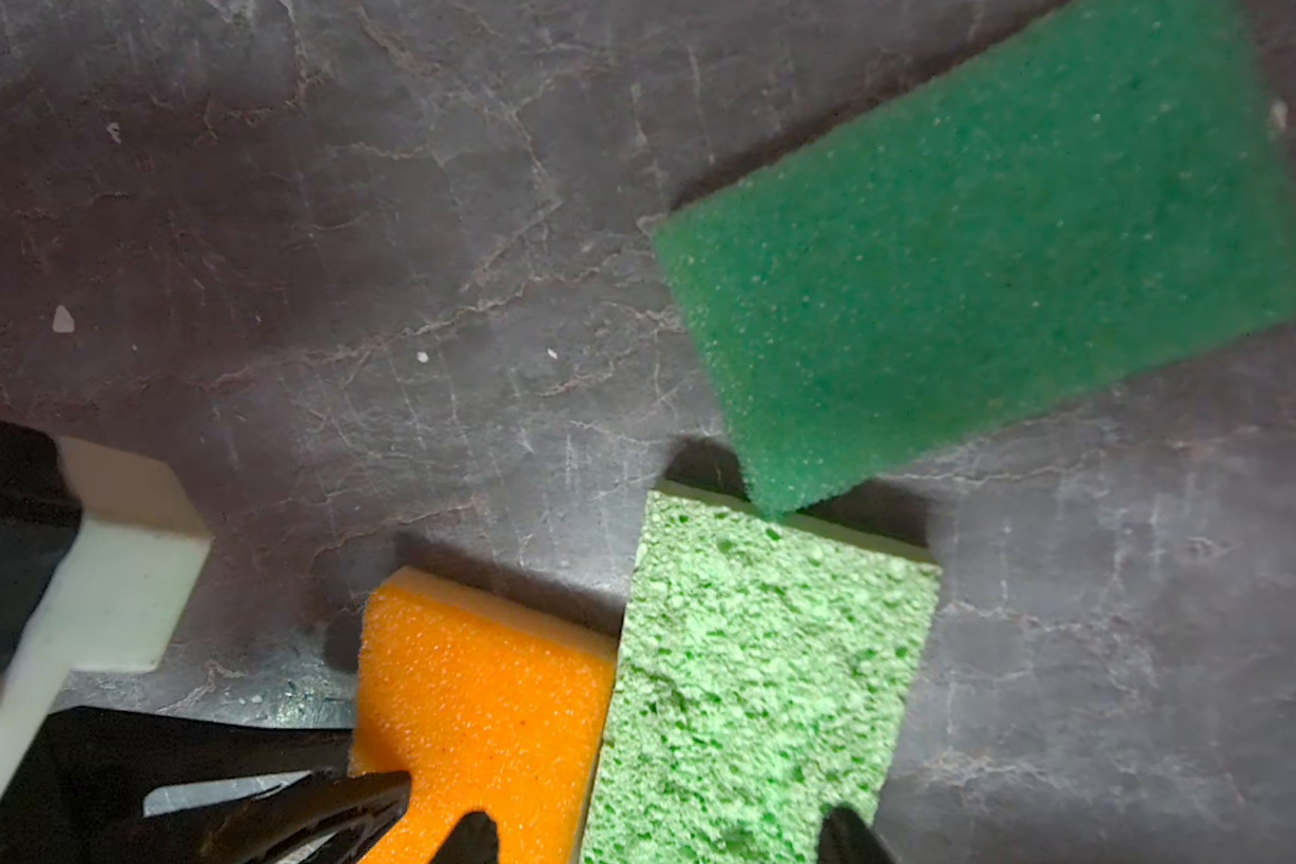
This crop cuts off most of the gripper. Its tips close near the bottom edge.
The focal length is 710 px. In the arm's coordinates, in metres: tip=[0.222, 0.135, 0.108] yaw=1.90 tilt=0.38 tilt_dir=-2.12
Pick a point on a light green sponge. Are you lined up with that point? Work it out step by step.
Light green sponge: at (777, 618)
Where the gripper would land: (733, 618)
Offset right in the image ≈ 0.011 m
Offset up in the image ≈ 0.001 m
Image right, in the arm's axes = (cos(yaw), sin(yaw)) = (cos(1.90), sin(1.90)) = (-0.323, 0.946)
Image up, in the arm's axes = (-sin(yaw), cos(yaw)) = (-0.946, -0.323)
Move = offset right × image right + offset up × image up = 0.011 × (-0.323, 0.946) + 0.001 × (-0.946, -0.323) = (-0.004, 0.010) m
New position = tip + move = (0.222, 0.135) + (-0.004, 0.010) = (0.218, 0.145) m
Distance to move = √((-0.004)² + 0.010²) = 0.011 m
Lined up (within 0.02 m)? 0.011 < 0.02, so yes
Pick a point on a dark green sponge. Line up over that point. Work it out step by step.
Dark green sponge: at (1044, 227)
Where the gripper would land: (733, 618)
Offset right in the image ≈ 0.060 m
Offset up in the image ≈ 0.084 m
Image right, in the arm's axes = (cos(yaw), sin(yaw)) = (cos(1.90), sin(1.90)) = (-0.323, 0.946)
Image up, in the arm's axes = (-sin(yaw), cos(yaw)) = (-0.946, -0.323)
Move = offset right × image right + offset up × image up = 0.060 × (-0.323, 0.946) + 0.084 × (-0.946, -0.323) = (-0.099, 0.030) m
New position = tip + move = (0.222, 0.135) + (-0.099, 0.030) = (0.123, 0.165) m
Distance to move = √((-0.099)² + 0.030²) = 0.103 m
Lined up to begin with (within 0.02 m)? 0.103 ≥ 0.02, so no
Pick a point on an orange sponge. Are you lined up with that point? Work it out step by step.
Orange sponge: at (482, 680)
Where the gripper would land: (733, 618)
Offset right in the image ≈ -0.067 m
Offset up in the image ≈ -0.024 m
Image right, in the arm's axes = (cos(yaw), sin(yaw)) = (cos(1.90), sin(1.90)) = (-0.323, 0.946)
Image up, in the arm's axes = (-sin(yaw), cos(yaw)) = (-0.946, -0.323)
Move = offset right × image right + offset up × image up = -0.067 × (-0.323, 0.946) + (-0.024) × (-0.946, -0.323) = (0.044, -0.056) m
New position = tip + move = (0.222, 0.135) + (0.044, -0.056) = (0.266, 0.079) m
Distance to move = √(0.044² + (-0.056)²) = 0.071 m
Lined up (within 0.02 m)? 0.071 ≥ 0.02, so no
